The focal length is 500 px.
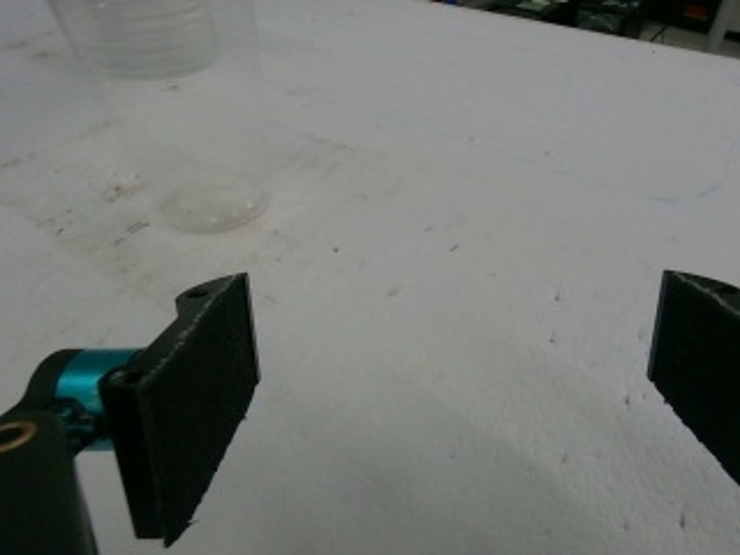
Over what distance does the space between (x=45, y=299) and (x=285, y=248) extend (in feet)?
0.274

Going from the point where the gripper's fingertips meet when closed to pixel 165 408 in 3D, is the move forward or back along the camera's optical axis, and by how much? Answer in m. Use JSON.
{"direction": "back", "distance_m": 0.043}

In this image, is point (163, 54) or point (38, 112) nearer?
point (163, 54)

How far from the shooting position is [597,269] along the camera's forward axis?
178mm

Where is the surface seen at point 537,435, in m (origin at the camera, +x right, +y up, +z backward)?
(0.045, -0.042, -0.132)

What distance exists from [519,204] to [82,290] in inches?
6.69

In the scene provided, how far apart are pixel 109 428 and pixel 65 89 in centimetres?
32.3

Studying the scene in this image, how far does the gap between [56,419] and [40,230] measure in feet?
0.597

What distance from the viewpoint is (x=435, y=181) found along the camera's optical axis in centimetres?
22.5

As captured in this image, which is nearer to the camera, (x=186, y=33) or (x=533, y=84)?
(x=186, y=33)

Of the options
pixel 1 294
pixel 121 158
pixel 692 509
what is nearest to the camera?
pixel 692 509

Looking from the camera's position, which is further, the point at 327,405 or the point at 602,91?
the point at 602,91

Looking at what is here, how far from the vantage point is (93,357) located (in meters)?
0.078

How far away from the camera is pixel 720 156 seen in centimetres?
23.2

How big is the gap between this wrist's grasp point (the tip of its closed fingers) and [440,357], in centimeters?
4.6

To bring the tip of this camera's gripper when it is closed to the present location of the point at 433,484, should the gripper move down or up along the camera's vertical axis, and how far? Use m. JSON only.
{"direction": "down", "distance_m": 0.045}

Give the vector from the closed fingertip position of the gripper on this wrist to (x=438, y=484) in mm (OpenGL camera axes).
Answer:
(2, -45, -13)

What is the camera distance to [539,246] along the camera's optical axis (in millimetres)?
189

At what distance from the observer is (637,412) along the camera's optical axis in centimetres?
13.5

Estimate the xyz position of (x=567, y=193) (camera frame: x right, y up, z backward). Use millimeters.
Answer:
(86, 37, -214)

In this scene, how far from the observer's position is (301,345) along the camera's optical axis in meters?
0.159

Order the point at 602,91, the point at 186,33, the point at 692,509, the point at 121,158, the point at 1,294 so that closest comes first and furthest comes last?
the point at 692,509, the point at 186,33, the point at 1,294, the point at 121,158, the point at 602,91

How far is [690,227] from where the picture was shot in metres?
0.192

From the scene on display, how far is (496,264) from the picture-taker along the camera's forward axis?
18.2cm

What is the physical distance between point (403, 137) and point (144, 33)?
5.18 inches

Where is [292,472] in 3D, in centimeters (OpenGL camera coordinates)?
(-2.0, -5.0, -12.9)

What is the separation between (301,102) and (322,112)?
1.8 cm
